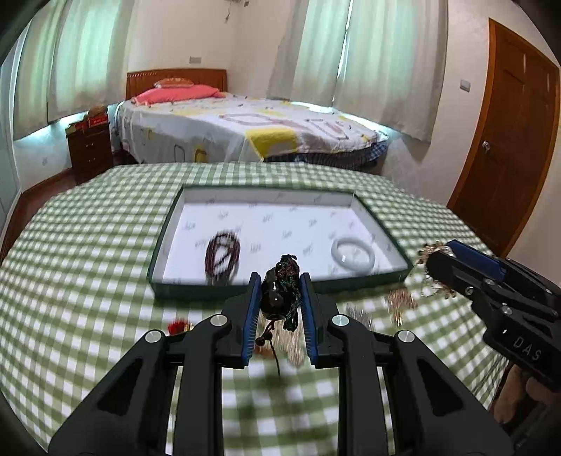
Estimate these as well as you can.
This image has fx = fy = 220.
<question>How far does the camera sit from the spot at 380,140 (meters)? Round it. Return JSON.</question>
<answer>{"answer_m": 1.46}</answer>
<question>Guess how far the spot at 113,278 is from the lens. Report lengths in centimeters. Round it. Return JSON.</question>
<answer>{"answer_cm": 21}</answer>
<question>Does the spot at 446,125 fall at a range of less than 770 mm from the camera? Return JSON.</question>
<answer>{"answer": false}</answer>
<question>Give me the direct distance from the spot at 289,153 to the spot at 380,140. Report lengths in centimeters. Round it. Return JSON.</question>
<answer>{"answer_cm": 113}</answer>
